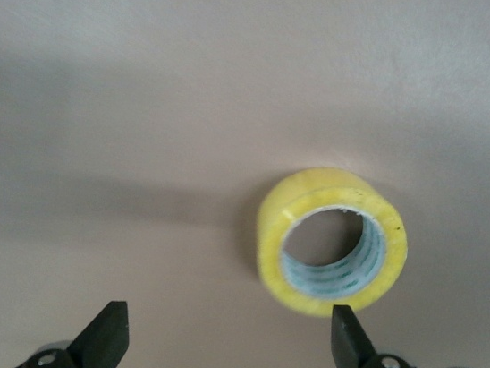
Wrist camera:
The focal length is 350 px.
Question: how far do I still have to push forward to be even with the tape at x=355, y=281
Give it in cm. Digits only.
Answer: 10.9

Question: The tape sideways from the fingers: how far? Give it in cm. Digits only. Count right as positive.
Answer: +9.2

